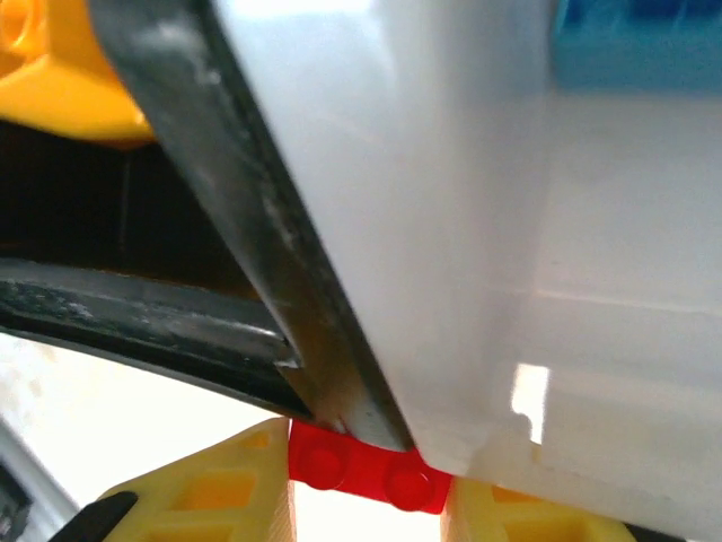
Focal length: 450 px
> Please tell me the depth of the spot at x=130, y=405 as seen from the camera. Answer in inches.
9.1 in
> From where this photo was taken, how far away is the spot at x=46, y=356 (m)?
0.257 m
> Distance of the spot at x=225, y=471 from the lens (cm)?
7.0 cm
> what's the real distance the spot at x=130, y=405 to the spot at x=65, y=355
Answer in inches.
2.1 in
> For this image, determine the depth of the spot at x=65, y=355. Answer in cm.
24.6 cm
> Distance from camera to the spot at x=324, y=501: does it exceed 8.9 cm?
yes
